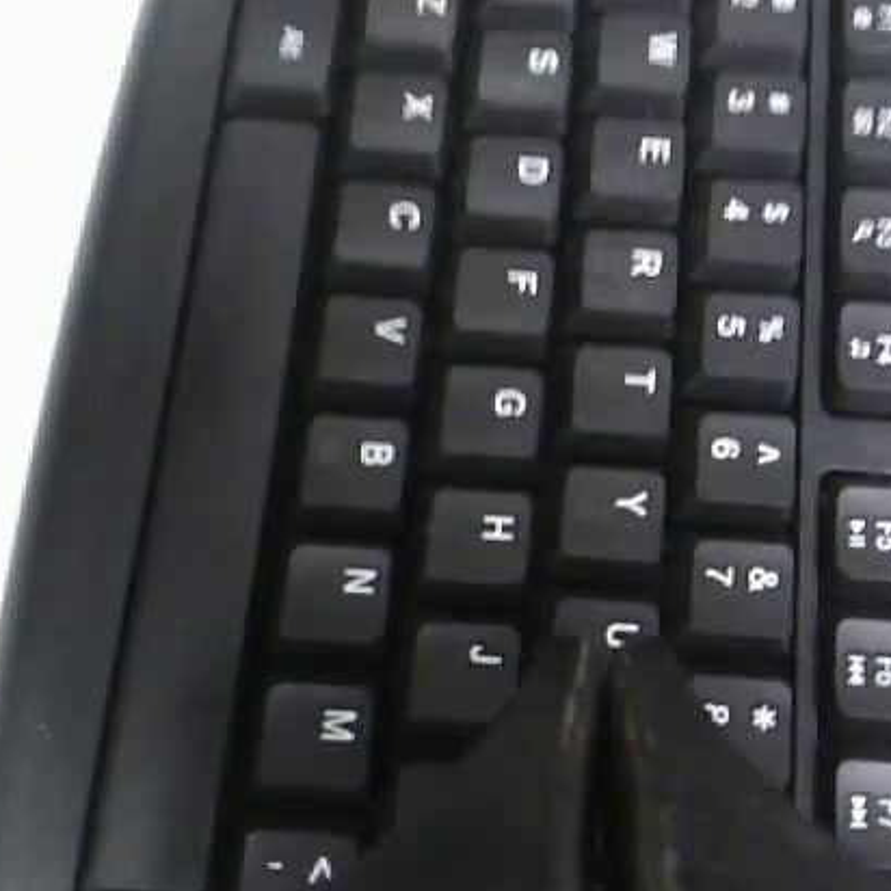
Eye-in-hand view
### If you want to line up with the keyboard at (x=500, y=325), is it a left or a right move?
left

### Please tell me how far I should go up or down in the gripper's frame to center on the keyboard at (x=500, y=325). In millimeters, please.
39 millimeters up

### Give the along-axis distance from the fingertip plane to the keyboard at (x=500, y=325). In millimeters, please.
55 millimeters

